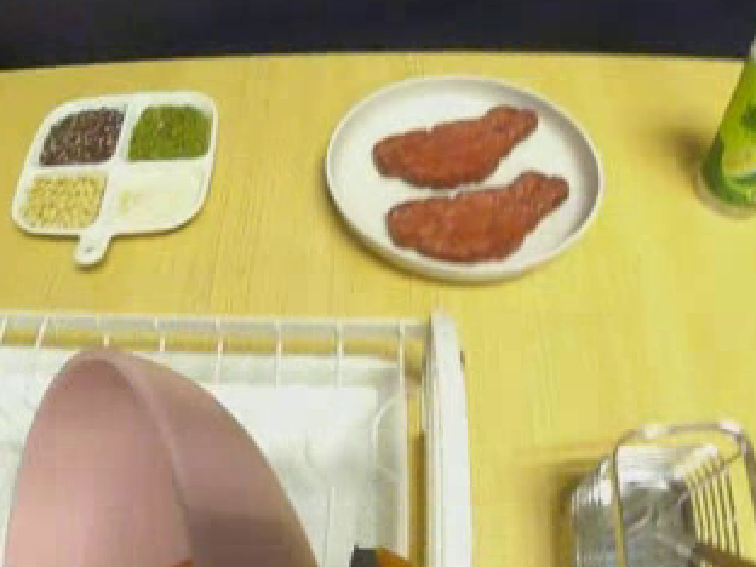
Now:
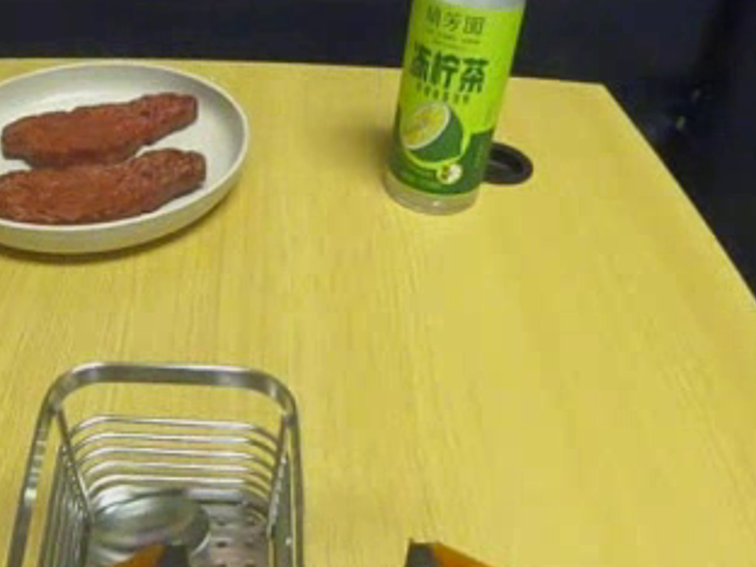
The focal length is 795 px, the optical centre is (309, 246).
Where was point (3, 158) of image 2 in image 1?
[387, 183]
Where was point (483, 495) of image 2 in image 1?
out of view
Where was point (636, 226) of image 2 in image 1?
out of view
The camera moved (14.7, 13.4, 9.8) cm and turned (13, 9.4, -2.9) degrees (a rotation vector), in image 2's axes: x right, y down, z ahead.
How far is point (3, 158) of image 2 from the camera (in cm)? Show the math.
Match in image 1: (387, 183)
Lens distortion: too large to triangulate
Estimated depth ≈ 45.9 cm
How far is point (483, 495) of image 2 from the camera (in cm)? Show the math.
Match in image 1: out of view, so can't triangulate
Estimated depth ≈ 29.3 cm
